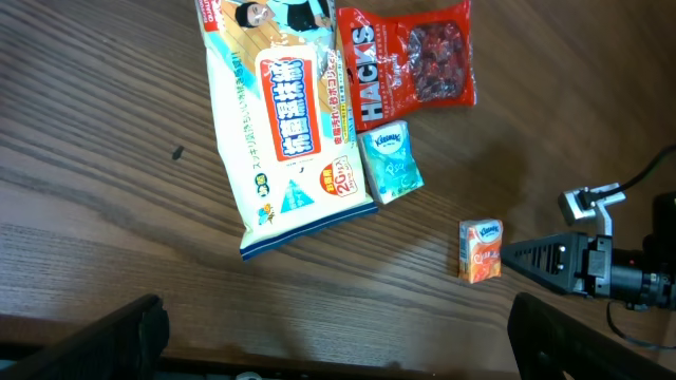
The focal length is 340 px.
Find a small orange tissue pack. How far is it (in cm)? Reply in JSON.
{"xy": [481, 251], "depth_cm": 41.7}
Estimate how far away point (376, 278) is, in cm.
38.0
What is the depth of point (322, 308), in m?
0.355
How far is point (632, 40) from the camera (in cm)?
55.3
